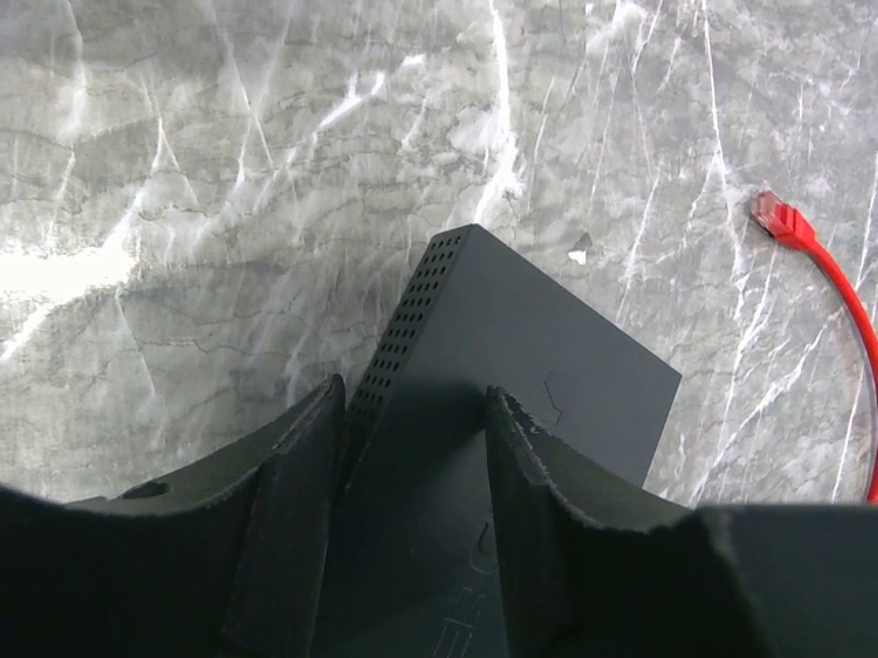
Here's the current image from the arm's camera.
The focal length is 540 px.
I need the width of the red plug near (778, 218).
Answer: 1.7 centimeters
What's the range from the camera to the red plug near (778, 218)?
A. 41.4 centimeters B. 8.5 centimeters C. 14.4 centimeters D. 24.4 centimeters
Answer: D. 24.4 centimeters
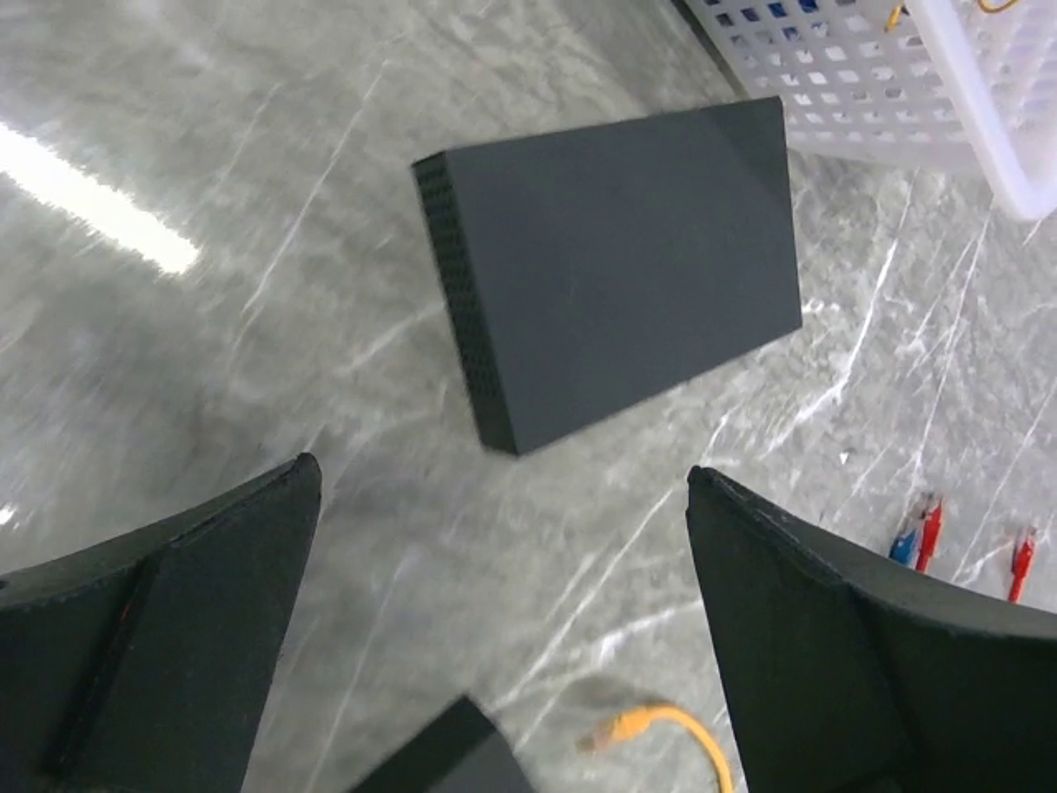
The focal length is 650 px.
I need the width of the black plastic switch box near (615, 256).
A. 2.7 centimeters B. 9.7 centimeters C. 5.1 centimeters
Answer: B. 9.7 centimeters
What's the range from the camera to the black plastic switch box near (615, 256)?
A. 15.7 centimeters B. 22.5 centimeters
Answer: B. 22.5 centimeters
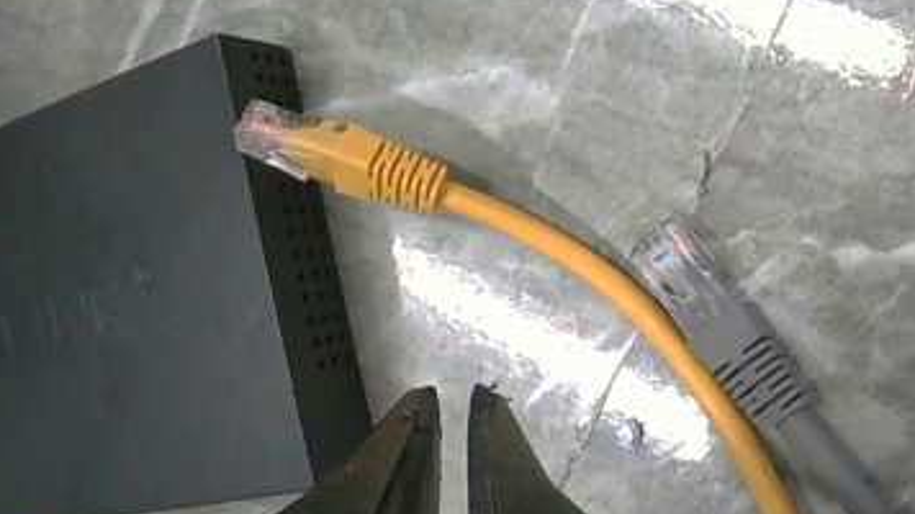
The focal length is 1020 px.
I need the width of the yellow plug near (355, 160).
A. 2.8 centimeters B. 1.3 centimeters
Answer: B. 1.3 centimeters
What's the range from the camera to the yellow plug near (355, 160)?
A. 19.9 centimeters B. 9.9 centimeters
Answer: A. 19.9 centimeters
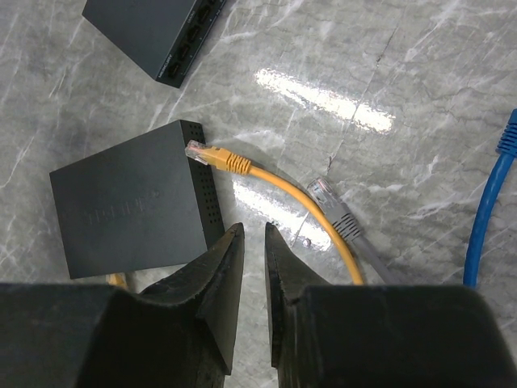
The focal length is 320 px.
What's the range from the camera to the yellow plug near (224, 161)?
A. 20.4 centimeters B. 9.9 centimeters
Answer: A. 20.4 centimeters
